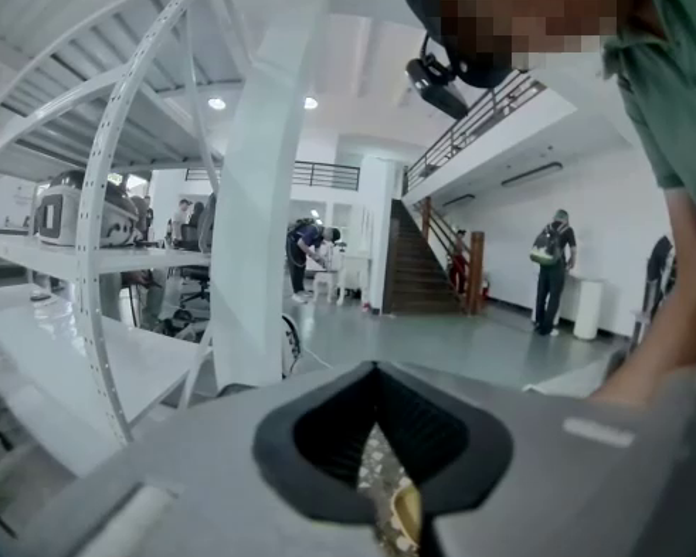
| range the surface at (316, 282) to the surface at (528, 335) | 2.92 m |
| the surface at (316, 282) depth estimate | 3.17 m |
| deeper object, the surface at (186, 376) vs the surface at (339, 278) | The surface at (339, 278) |
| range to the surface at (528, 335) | 2.05 m |
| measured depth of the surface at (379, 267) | 2.72 m |
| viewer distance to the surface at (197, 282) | 2.38 m |
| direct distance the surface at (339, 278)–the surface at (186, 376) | 2.58 m |
